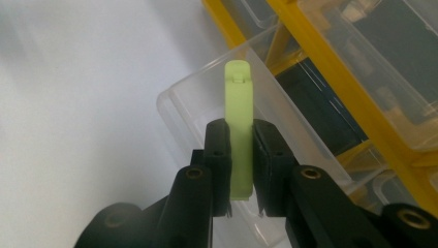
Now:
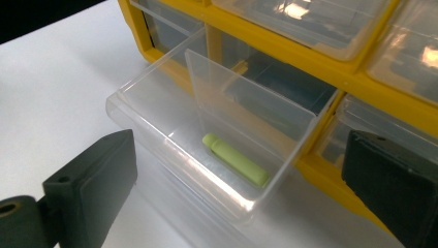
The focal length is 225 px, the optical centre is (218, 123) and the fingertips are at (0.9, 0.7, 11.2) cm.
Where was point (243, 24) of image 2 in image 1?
[319, 46]
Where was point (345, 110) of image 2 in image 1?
[384, 186]
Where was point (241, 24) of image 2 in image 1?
[317, 45]
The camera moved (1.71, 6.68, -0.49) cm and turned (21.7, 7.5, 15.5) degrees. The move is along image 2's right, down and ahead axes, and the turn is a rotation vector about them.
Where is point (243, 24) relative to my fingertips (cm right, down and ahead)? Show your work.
In image 1: (319, 46)
Lens distortion: small
Without the rotation = (319, 46) rotated by (-21.7, -7.5, -15.5) degrees = (269, 117)
Parallax in y = 117 - 24 = 93 px
Pixels from centre = 117 - 123 = -6 px
Depth = (focal length × move down - pixels from centre × move ahead) / parallax = (225 × 6.68 - (-6) × (-0.49)) / 93 = (1503 - 2.94) / 93 = 1500.06 / 93 = 16.1 cm
Right of the camera = (x - centre x) × depth / focal length = (243 - 218) × 16.1 / 225 = 1.8 cm
Down from the camera = (y - centre y) × depth / focal length = (24 - 123) × 16.1 / 225 = -7.1 cm
Offset = (right, down, depth) - fingertips = (1.8, -7.1, 16.1) - (0.9, 0.7, 11.2) = (0.9, -7.8, 4.9) cm
Between the fingers? no
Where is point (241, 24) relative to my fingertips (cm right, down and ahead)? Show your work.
In image 1: (317, 45)
Lens distortion: small
Without the rotation = (317, 45) rotated by (-21.7, -7.5, -15.5) degrees = (268, 117)
Parallax in y = 117 - 24 = 93 px
Pixels from centre = 117 - 123 = -6 px
Depth = (focal length × move down - pixels from centre × move ahead) / parallax = (225 × 6.68 - (-6) × (-0.49)) / 93 = (1503 - 2.94) / 93 = 1500.06 / 93 = 16.1 cm
Right of the camera = (x - centre x) × depth / focal length = (241 - 218) × 16.1 / 225 = 1.6 cm
Down from the camera = (y - centre y) × depth / focal length = (24 - 123) × 16.1 / 225 = -7.1 cm
Offset = (right, down, depth) - fingertips = (1.6, -7.1, 16.1) - (0.9, 0.7, 11.2) = (0.7, -7.8, 4.9) cm
Between the fingers? no
